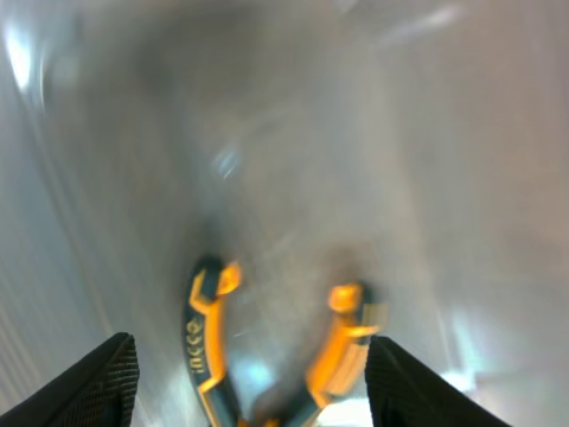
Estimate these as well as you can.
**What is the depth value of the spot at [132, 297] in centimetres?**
17.8

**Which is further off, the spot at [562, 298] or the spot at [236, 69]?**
spot at [562, 298]

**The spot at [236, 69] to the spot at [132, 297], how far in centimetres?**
11.5

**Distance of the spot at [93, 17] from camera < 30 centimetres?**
Yes

